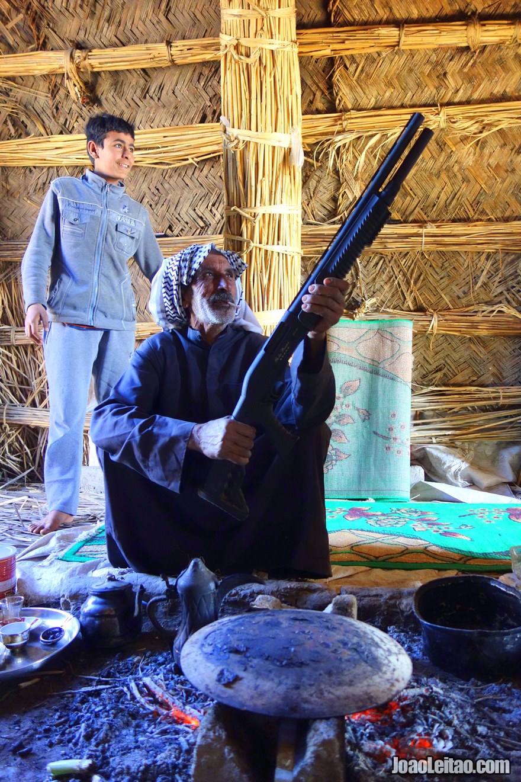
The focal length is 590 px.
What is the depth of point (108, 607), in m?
1.76
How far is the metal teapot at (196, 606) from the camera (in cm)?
161.0
